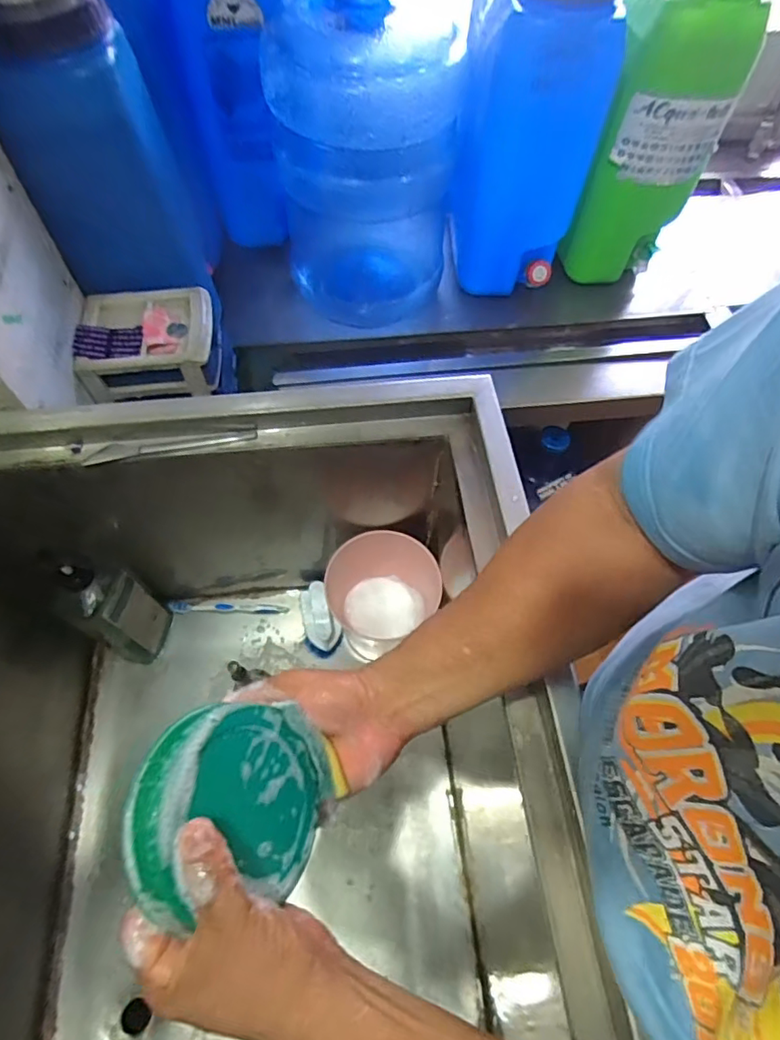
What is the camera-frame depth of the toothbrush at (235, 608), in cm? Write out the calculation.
Edges: (167, 605), (288, 608)
True span parallel to the image plane ≈ 19.1 cm
Apparent span = sqrt((288 - 167)^2 + (608 - 605)^2) = 121 px
Focal length ≈ 540 px
Depth = focal length * true span / apparent span = 540 * 19.1 / 121 = 85.2 cm
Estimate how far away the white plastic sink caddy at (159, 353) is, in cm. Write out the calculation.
Edges: (73, 361), (221, 361)
True span parallel to the image plane ≈ 19.9 cm
Apparent span = 221 - 73 = 148 px
Depth = focal length * true span / apparent span = 540 * 19.9 / 148 = 72.6 cm
